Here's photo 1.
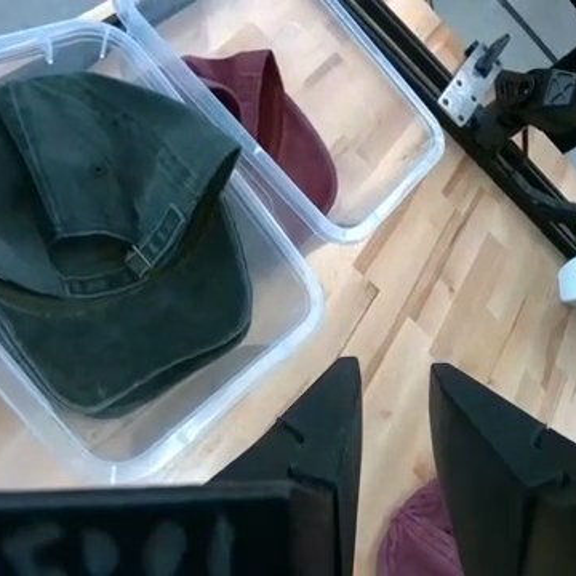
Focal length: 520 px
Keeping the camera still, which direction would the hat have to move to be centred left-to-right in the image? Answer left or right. right
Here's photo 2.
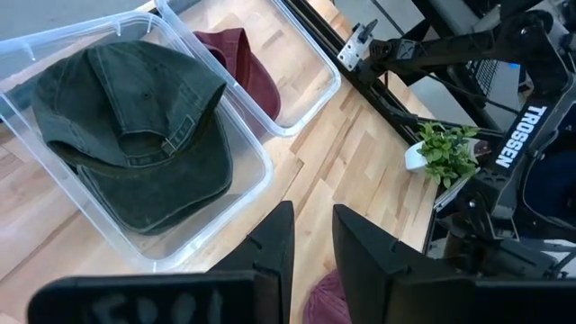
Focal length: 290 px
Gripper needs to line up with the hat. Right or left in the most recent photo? left
